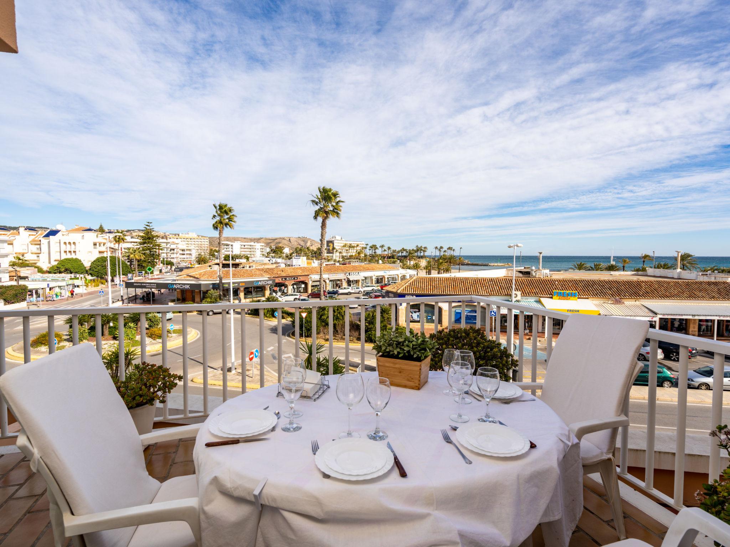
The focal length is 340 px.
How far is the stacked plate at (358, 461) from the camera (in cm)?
90.8
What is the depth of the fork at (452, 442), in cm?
104.1
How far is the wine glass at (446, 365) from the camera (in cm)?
148.8
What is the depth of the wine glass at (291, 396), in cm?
115.9
